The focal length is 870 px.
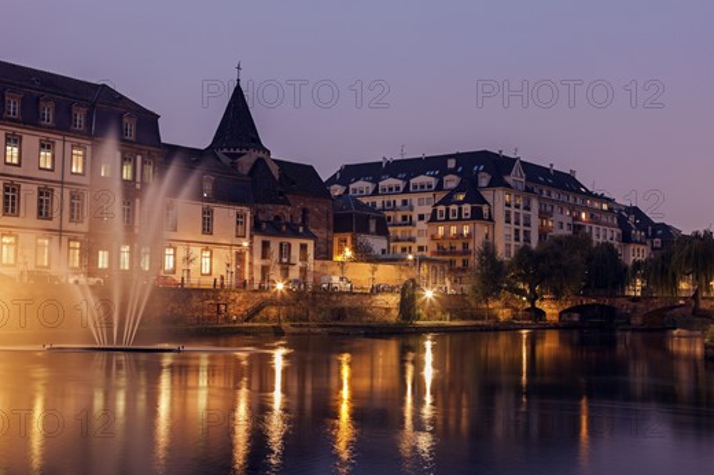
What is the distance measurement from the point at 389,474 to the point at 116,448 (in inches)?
266

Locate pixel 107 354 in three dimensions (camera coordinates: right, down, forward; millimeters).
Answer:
(-12933, 6094, 45058)

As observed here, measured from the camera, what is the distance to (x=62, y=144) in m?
66.8

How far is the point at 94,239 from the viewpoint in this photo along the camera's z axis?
2713 inches

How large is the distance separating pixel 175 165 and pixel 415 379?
151ft

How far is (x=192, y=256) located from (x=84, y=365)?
38.5 m

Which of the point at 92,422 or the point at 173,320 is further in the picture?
the point at 173,320

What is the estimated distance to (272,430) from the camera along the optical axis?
23.9m

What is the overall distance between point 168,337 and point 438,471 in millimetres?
42730

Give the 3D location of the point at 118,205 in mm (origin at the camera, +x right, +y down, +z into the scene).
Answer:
(-19329, -2616, 70512)

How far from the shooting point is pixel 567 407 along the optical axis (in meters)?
30.7

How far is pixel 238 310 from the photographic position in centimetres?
7233

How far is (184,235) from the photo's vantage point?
76.9m

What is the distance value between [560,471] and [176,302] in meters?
51.2

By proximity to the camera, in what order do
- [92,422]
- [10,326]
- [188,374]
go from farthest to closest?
[10,326] > [188,374] > [92,422]

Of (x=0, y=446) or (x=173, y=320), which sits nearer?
(x=0, y=446)

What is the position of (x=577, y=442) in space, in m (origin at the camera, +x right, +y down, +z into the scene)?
(5.89, 5.49, 23.51)

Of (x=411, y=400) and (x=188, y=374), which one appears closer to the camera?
(x=411, y=400)

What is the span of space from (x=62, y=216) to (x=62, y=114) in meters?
7.82

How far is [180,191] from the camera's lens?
3045 inches

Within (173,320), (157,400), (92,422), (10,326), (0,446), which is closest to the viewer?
(0,446)

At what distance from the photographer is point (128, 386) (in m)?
32.2

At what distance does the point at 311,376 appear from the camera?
3766 cm
